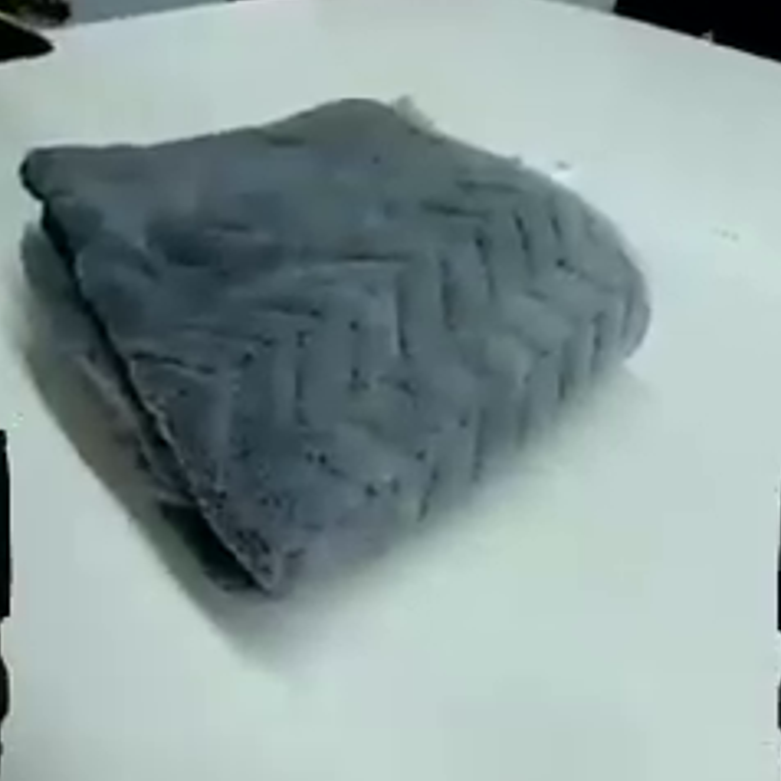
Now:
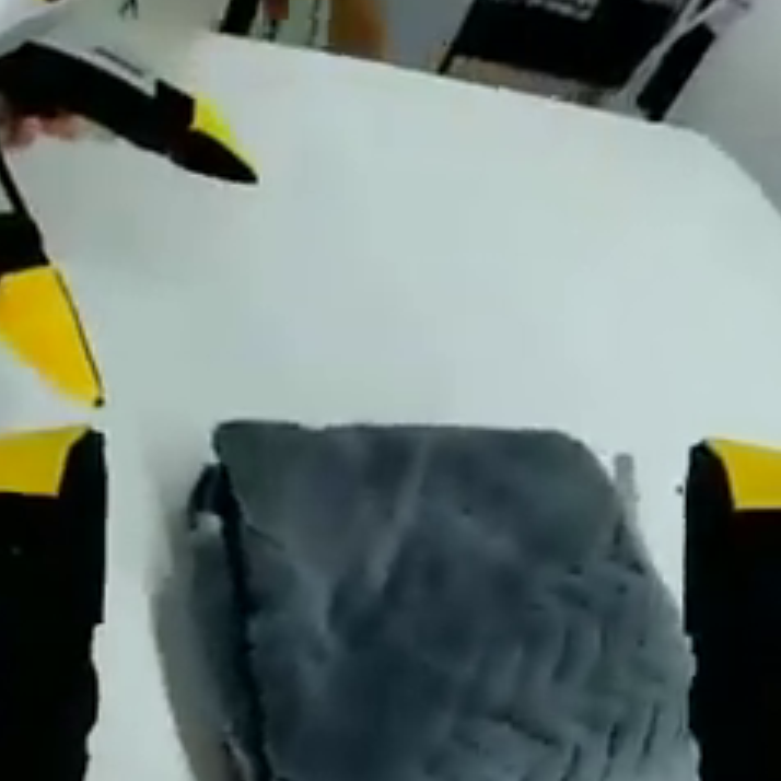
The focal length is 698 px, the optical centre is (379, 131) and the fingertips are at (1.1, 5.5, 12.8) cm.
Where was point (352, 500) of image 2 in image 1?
[156, 173]
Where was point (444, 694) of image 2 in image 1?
[278, 257]
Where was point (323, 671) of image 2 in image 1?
[153, 280]
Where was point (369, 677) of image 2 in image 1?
[205, 282]
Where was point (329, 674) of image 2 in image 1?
[161, 282]
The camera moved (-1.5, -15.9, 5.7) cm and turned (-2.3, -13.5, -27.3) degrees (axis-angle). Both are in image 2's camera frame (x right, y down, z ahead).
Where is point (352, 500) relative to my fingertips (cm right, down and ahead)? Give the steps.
Match in image 1: (156, 173)
Lens distortion: too large to triangulate
Depth by eye ≈ 22.8 cm
Right of the camera ≈ -1.0 cm
Down from the camera ≈ 13.4 cm
Offset = (right, down, depth) - fingertips = (-1.0, 13.4, 22.8) - (1.1, 5.5, 12.8) = (-2.1, 7.9, 10.0) cm
Between the fingers? no
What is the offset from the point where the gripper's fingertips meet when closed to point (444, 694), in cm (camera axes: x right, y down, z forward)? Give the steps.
Match in image 1: (278, 257)
Lens distortion: too large to triangulate
Depth by eye ≈ 17.2 cm
Right of the camera ≈ 2.1 cm
Down from the camera ≈ 18.4 cm
Offset = (right, down, depth) - fingertips = (2.1, 18.4, 17.2) - (1.1, 5.5, 12.8) = (1.0, 12.9, 4.4) cm
Between the fingers? no
